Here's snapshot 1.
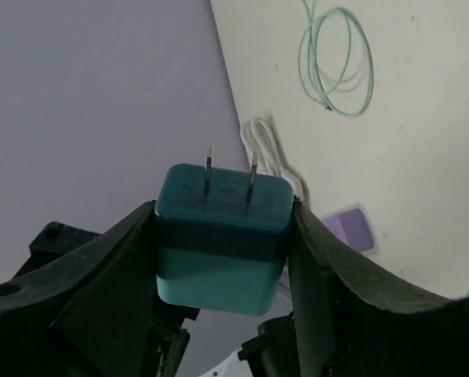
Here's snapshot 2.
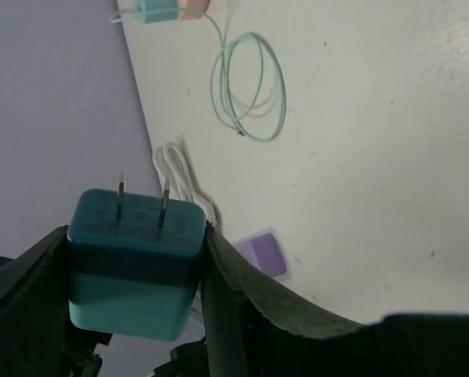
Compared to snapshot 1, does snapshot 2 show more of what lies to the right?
yes

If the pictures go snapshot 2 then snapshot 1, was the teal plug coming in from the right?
no

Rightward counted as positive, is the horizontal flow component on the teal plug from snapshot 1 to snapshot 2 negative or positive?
negative

